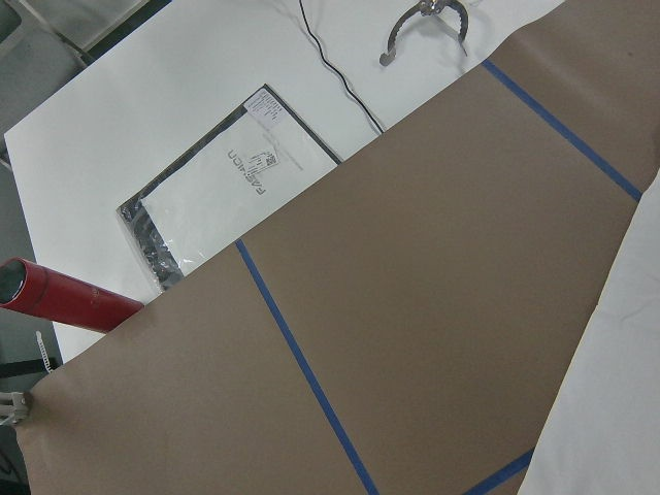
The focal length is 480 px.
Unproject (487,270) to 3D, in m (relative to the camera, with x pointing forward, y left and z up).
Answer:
(0.530, -0.173, -0.022)

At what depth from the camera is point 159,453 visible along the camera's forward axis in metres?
0.582

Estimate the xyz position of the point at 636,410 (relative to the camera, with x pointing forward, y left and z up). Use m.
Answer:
(0.440, -0.282, -0.148)

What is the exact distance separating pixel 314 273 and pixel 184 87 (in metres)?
0.558

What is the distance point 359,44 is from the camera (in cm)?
83.6

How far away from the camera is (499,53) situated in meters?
0.615

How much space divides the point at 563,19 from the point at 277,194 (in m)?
0.464

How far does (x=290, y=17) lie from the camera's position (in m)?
0.915

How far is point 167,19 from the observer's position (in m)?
1.030

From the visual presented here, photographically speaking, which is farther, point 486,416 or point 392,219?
point 392,219

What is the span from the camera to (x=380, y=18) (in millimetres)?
842

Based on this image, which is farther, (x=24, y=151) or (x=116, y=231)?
(x=24, y=151)

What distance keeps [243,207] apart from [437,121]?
346mm

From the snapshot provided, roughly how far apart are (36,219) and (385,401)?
2.642 ft

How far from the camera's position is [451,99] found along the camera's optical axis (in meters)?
0.617

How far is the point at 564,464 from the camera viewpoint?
44.5 centimetres

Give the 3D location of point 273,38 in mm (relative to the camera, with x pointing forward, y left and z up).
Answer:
(909, 108, 401)

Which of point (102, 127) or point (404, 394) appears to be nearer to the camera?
point (404, 394)

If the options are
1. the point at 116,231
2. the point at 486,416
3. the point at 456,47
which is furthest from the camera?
the point at 116,231

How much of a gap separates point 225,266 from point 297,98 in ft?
1.173

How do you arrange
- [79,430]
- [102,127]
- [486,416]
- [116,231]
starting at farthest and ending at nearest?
[102,127], [116,231], [79,430], [486,416]

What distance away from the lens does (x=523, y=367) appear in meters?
0.485

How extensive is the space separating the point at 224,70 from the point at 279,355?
60.1 cm
